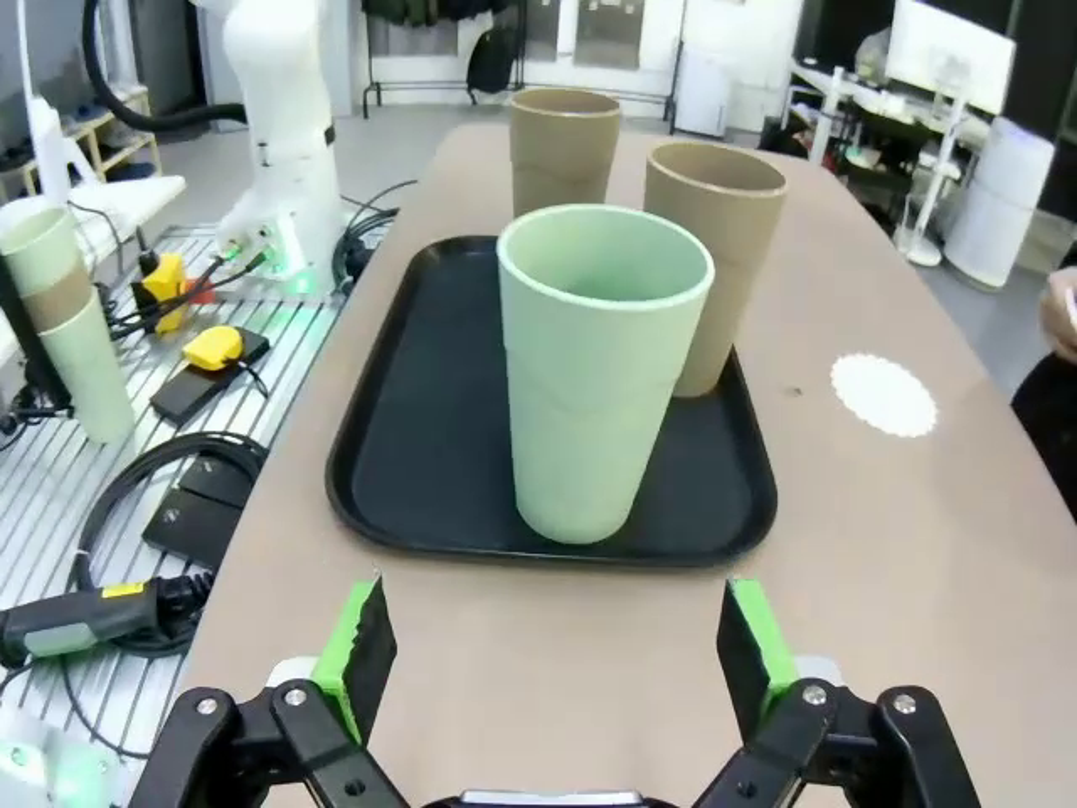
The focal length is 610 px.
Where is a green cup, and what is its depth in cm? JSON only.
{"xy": [598, 361], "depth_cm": 22.3}
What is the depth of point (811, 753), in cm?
7.8
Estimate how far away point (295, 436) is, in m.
0.37
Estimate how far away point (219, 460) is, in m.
0.53
